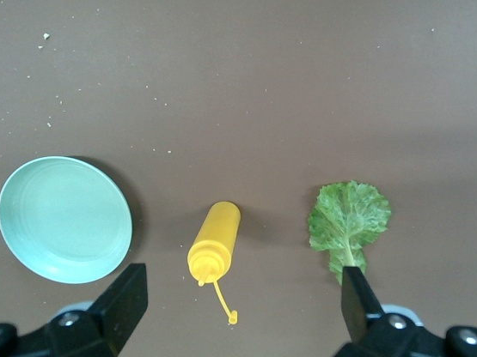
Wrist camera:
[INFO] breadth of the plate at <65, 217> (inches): 7.8
